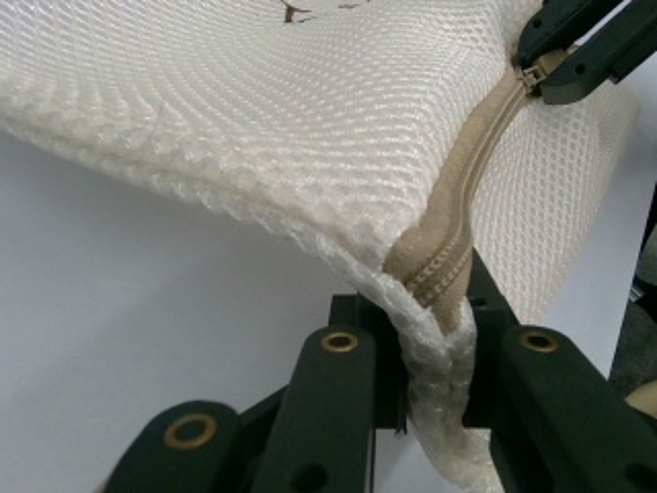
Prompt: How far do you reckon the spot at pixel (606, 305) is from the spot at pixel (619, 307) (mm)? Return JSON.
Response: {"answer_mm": 7}

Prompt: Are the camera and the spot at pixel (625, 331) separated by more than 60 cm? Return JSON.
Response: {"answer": false}

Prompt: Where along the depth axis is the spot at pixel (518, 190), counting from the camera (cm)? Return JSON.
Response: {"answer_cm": 15}

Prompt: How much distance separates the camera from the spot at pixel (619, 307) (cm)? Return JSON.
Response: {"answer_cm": 17}

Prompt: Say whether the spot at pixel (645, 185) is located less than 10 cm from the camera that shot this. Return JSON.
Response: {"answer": false}

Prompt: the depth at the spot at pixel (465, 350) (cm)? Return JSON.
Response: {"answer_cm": 7}

